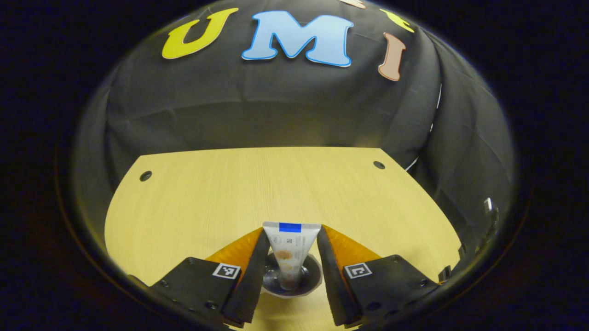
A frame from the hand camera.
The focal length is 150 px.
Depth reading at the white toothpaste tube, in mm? 126 mm
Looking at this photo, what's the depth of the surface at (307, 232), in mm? 120 mm
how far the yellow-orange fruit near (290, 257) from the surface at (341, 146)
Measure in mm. There isn't a yellow-orange fruit in this view.
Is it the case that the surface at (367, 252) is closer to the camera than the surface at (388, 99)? Yes
